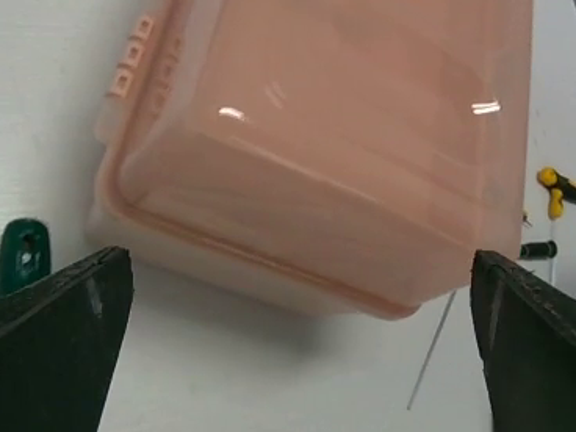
Which one's further back, the spot at (188, 102) or the spot at (279, 423)?
The spot at (279, 423)
Give the pixel coordinates of the salmon toolbox.
(332, 79)
which one closer to camera, the spot at (182, 421) or the spot at (412, 138)?
The spot at (412, 138)
